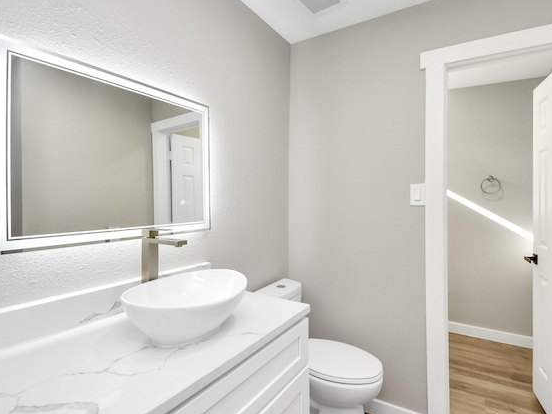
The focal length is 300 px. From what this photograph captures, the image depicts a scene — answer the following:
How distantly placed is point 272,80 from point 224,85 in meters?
0.48

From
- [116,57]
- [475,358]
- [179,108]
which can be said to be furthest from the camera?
[475,358]

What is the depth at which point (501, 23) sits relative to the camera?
1443mm

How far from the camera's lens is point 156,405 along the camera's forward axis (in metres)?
0.60

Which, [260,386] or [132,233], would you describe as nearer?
[260,386]

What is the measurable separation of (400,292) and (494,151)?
1.96 meters

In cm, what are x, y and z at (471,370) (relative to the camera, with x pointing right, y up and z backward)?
(149, -125, -226)

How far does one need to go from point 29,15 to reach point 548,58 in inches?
124

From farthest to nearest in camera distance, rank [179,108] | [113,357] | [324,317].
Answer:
1. [324,317]
2. [179,108]
3. [113,357]

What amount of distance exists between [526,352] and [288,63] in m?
3.07

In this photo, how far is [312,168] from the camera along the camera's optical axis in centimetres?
200

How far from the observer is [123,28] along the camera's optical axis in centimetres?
110

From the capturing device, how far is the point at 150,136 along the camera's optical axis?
1213 mm

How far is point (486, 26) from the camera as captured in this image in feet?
4.83

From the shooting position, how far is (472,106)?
2829mm

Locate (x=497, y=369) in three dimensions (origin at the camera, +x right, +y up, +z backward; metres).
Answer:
(1.70, -1.24, -2.26)

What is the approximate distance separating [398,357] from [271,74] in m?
1.87

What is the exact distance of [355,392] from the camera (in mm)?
1368

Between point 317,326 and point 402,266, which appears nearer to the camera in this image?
point 402,266

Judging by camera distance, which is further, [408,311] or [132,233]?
[408,311]

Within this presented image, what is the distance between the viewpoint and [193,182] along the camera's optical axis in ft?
4.51

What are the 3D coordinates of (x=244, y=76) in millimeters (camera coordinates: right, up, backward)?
(-175, 733, -1676)

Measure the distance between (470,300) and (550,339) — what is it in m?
1.20
